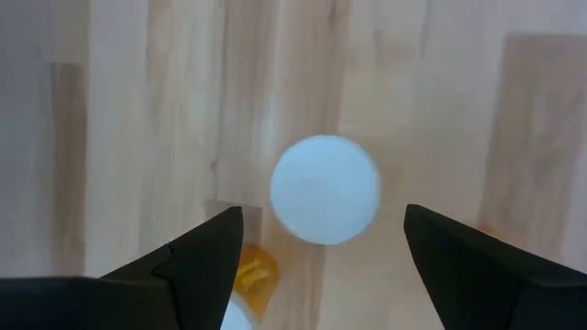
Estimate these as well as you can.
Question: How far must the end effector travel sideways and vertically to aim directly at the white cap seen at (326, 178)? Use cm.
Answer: right by 0.2 centimeters; up by 1.2 centimeters

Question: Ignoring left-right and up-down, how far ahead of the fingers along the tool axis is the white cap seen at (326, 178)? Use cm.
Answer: 1.2 centimeters

